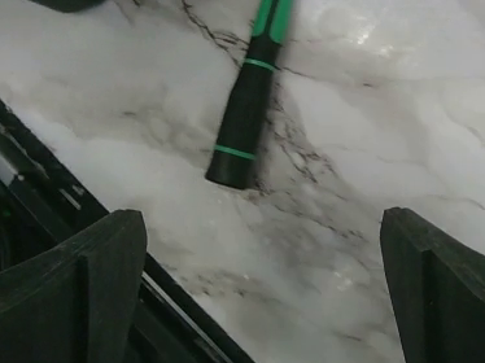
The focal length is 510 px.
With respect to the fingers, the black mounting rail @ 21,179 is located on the left.
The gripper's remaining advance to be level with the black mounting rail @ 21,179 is 6.6cm.
